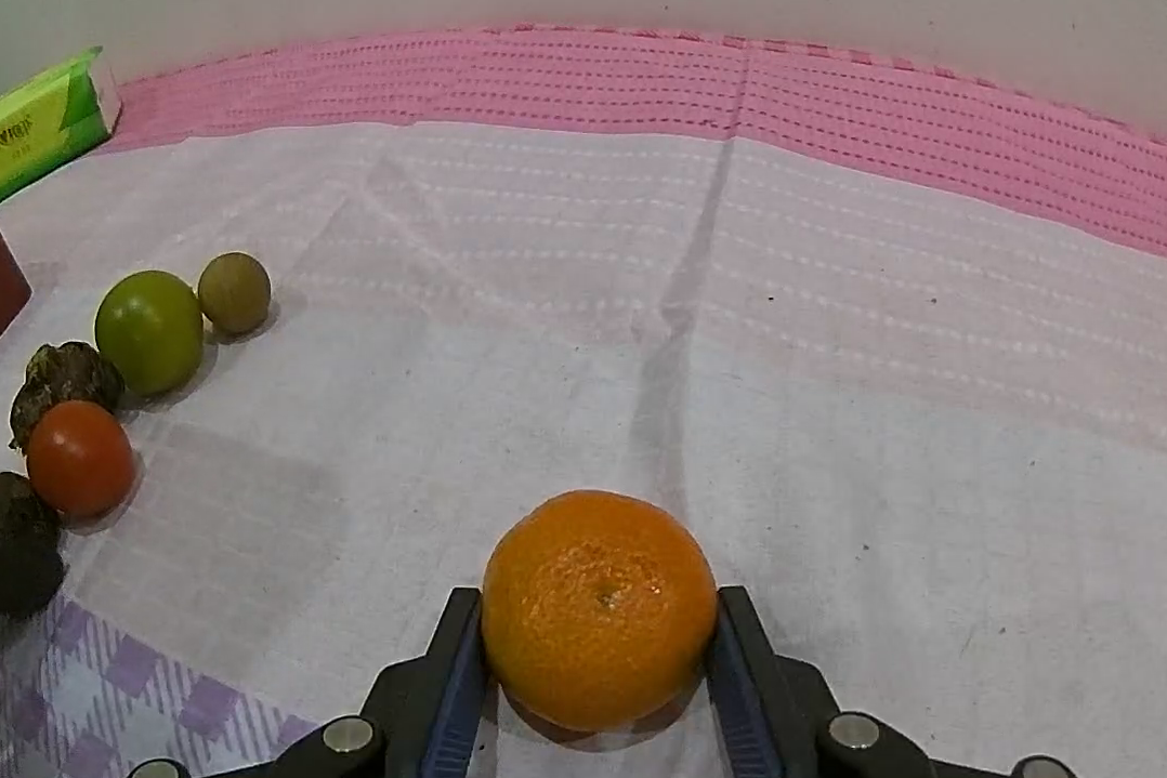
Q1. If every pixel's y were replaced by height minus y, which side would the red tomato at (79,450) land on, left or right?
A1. Left.

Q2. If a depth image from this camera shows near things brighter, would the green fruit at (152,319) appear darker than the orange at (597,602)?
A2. Yes.

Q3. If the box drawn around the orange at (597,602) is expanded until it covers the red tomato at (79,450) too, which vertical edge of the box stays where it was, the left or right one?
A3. Right.

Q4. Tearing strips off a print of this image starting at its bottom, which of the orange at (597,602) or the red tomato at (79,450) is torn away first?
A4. The orange.

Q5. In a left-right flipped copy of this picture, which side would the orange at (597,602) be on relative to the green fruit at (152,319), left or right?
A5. Left.

